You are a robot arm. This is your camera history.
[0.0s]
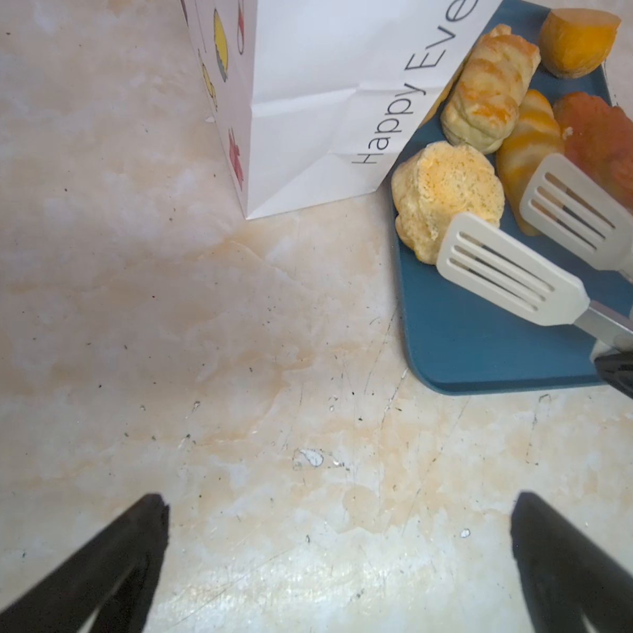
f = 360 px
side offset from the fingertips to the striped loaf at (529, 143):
16.6 centimetres right.
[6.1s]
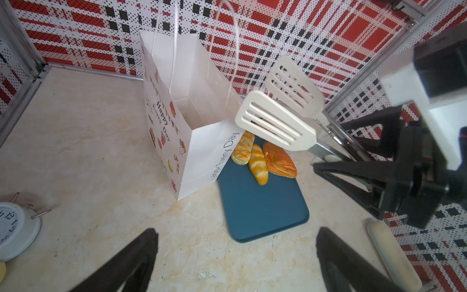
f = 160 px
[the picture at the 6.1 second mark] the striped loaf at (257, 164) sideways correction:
6.9 centimetres right.
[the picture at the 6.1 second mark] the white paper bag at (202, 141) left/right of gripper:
Left.
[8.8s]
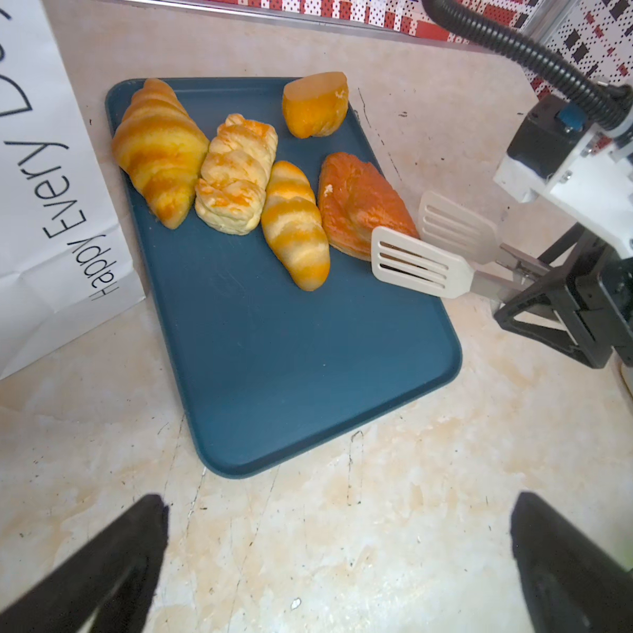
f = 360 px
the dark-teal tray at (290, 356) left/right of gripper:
Left.
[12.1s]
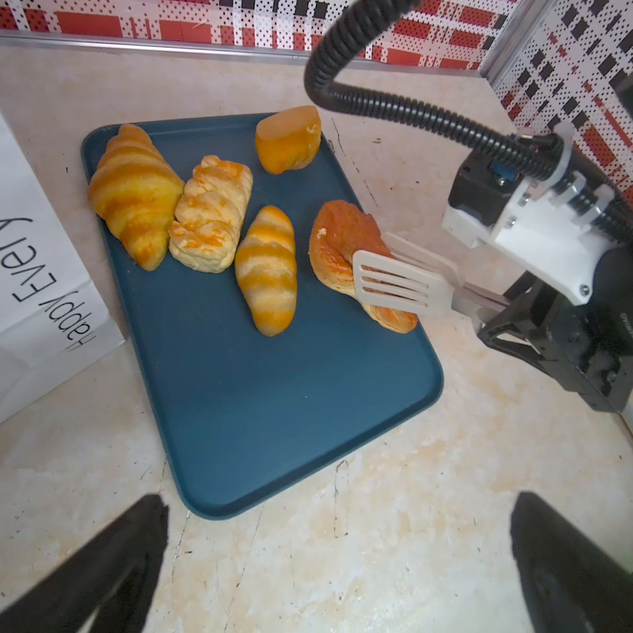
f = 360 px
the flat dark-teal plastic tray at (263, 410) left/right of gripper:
Left.
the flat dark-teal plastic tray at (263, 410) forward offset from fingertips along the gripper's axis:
18.8 centimetres.
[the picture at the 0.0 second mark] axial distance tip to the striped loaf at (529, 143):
26.8 centimetres.
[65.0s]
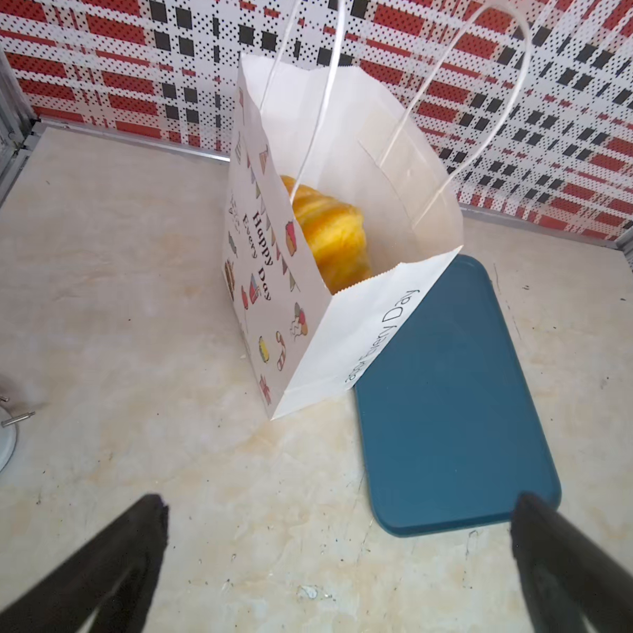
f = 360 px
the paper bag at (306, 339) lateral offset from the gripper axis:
2.0 centimetres left.
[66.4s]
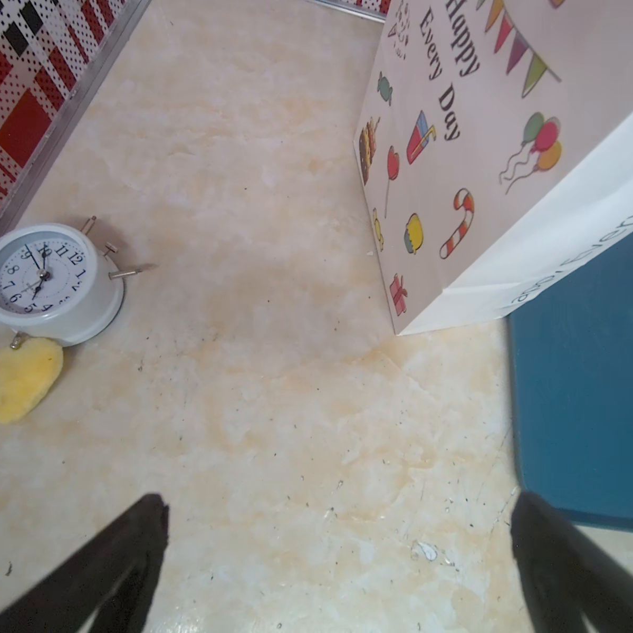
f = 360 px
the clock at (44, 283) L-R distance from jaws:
22.4 centimetres left.
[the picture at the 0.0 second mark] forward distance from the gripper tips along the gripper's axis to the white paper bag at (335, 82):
13.2 centimetres.
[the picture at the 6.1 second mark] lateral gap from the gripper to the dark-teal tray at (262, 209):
7.8 centimetres right.
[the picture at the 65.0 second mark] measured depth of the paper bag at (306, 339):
25.1 centimetres.
